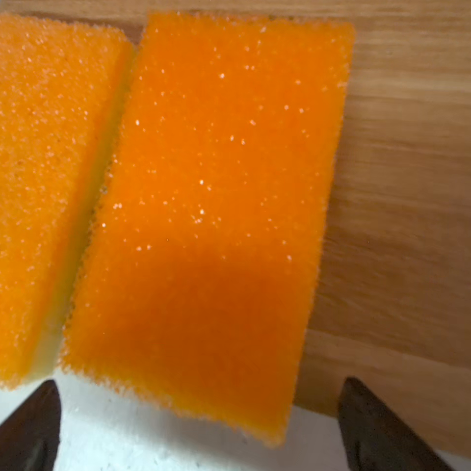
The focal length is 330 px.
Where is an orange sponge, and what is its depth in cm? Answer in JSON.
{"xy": [198, 276], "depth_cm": 9.5}
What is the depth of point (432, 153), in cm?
10.6
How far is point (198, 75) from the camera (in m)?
0.105
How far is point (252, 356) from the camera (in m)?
0.090
